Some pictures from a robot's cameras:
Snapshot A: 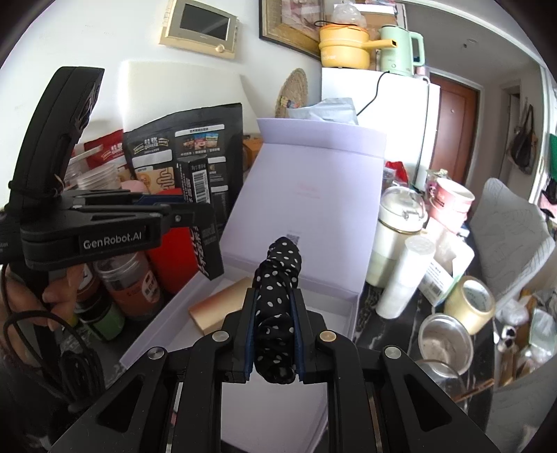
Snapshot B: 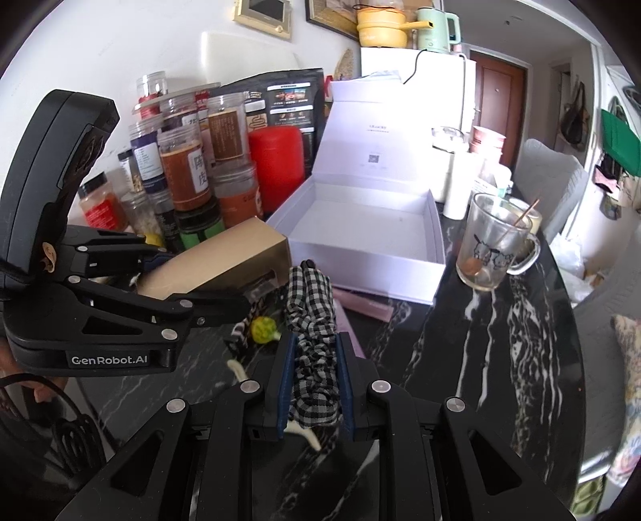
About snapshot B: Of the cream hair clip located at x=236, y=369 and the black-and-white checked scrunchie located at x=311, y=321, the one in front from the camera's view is the black-and-white checked scrunchie.
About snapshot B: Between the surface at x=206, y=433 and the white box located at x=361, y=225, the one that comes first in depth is the surface at x=206, y=433.
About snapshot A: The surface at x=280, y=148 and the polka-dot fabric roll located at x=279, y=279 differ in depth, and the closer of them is the polka-dot fabric roll located at x=279, y=279.
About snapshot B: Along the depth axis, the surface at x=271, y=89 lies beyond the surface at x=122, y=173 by 7.6 cm.
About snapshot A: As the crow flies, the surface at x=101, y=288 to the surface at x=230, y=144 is 29.5 cm.
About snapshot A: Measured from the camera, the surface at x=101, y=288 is 22.8 cm away.
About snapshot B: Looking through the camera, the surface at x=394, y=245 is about 35.1 cm away.
